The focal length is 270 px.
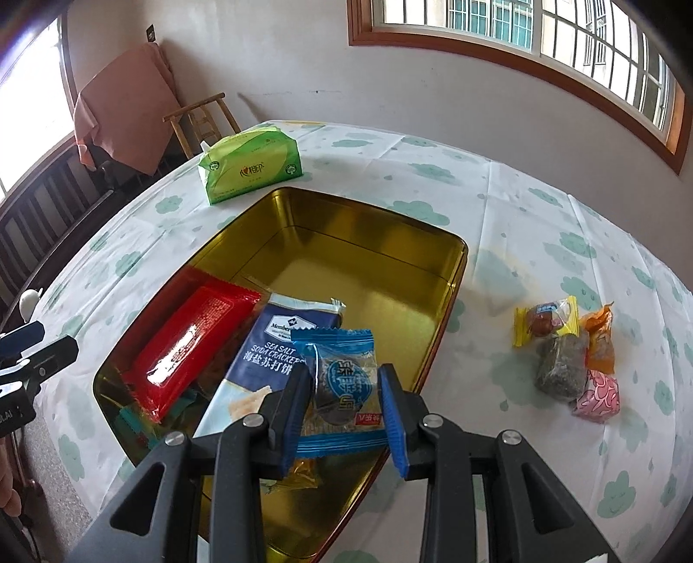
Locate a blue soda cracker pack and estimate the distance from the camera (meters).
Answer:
(269, 347), 0.144 meters

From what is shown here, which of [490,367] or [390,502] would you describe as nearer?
[390,502]

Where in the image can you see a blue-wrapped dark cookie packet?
(342,381)

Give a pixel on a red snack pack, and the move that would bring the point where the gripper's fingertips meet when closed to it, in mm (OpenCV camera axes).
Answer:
(191,342), offset (-96, -9, 19)

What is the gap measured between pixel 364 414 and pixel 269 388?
5.2cm

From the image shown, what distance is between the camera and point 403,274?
0.219 meters

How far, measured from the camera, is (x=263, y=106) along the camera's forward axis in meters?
1.193

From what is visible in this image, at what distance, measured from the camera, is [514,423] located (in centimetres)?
13.9

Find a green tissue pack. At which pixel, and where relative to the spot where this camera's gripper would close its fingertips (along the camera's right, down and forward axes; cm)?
(251, 165), offset (-11.4, -20.5, 16.3)

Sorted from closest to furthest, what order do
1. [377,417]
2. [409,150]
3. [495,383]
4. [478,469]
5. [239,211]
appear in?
[478,469] < [377,417] < [495,383] < [239,211] < [409,150]

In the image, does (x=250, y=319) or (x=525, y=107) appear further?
(x=525, y=107)

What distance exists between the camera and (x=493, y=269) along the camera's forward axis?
0.221 metres

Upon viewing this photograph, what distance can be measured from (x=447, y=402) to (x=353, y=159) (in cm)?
35.1

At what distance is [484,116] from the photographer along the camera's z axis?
2.417ft

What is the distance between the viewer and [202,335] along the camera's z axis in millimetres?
150

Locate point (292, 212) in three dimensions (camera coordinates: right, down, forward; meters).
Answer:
(-0.047, -0.082, 0.240)

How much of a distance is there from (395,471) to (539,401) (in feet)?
0.384

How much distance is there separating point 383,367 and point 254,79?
1.673 meters

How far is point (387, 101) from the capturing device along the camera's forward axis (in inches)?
35.43

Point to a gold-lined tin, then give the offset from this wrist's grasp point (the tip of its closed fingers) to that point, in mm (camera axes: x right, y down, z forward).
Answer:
(381,260), offset (34, -70, 100)

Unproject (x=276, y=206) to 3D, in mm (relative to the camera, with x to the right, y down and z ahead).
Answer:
(-60, -85, 231)

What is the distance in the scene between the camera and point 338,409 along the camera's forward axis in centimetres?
10.3
